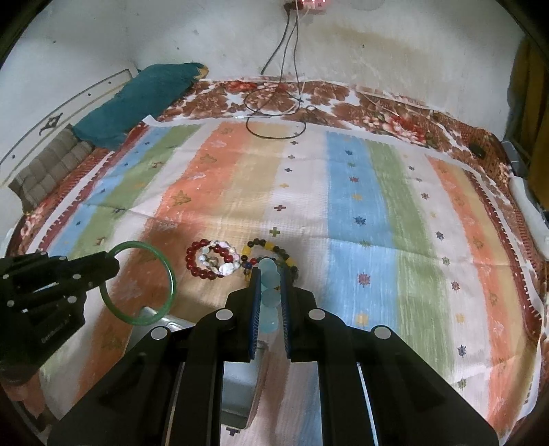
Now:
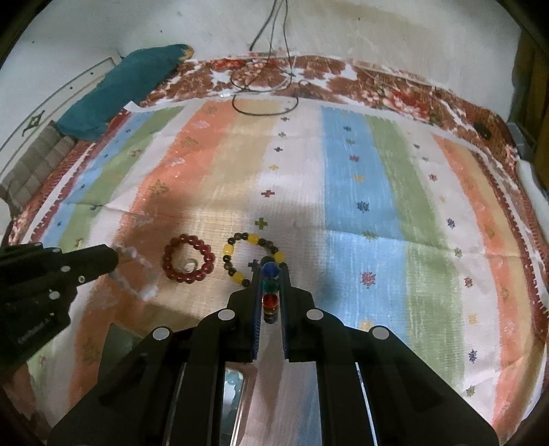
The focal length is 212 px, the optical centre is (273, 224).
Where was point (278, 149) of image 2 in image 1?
[288, 170]
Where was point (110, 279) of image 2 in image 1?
[135, 273]
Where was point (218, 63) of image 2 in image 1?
[231, 85]
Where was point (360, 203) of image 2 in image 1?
[357, 218]
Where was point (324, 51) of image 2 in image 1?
[330, 77]
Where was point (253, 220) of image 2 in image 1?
[268, 229]
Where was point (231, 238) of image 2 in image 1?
[250, 242]
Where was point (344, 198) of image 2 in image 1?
[344, 214]
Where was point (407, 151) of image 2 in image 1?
[402, 173]
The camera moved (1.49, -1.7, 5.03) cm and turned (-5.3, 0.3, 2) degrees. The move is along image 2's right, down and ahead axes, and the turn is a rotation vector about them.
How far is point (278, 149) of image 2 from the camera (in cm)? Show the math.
Match in image 1: (288, 170)
Lens distortion: small
Corrected for the turn = (288, 170) rotated by (5.3, -0.3, -2) degrees = (285, 148)
Parallax in x = 285 - 278 = 7 px, too small to triangulate
Estimated depth ~ 37.0 cm
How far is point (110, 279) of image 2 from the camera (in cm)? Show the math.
Match in image 1: (135, 273)
Lens distortion: too large to triangulate
Estimated depth ~ 22.0 cm
